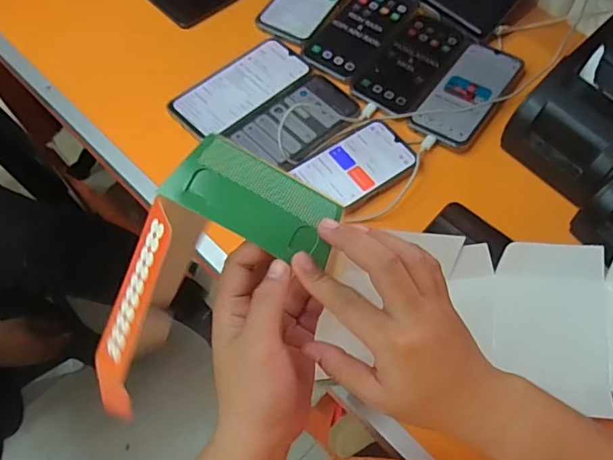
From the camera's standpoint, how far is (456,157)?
57.6 cm

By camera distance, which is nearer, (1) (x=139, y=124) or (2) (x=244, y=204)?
(2) (x=244, y=204)

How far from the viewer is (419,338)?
0.871 ft

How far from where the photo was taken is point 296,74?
2.111ft

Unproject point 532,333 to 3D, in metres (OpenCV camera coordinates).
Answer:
(0.223, 0.102, 0.461)

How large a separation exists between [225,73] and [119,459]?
41.99 inches

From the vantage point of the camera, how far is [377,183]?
558 mm

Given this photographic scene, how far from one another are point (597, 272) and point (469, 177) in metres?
0.171

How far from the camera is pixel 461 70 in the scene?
25.10 inches

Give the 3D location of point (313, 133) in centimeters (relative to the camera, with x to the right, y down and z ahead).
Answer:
(1.0, -10.8, 59.7)

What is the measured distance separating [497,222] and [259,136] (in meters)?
0.285

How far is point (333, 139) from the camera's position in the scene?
59.3 cm

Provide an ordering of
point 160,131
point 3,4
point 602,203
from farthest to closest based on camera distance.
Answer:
point 3,4, point 160,131, point 602,203

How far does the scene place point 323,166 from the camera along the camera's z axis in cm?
56.9

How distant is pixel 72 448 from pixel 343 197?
1.112 meters

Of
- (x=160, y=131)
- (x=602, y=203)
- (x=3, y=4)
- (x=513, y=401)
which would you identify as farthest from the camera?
(x=3, y=4)

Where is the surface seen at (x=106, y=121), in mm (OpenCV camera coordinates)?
(-228, -121, 619)

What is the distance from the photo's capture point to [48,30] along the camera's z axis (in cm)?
68.5

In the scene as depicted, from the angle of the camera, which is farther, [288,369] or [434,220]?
[434,220]

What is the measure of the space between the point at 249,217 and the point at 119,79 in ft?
1.438

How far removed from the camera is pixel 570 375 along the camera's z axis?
17.12 inches

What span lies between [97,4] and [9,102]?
68.8 centimetres

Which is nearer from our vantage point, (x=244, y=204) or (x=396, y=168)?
(x=244, y=204)
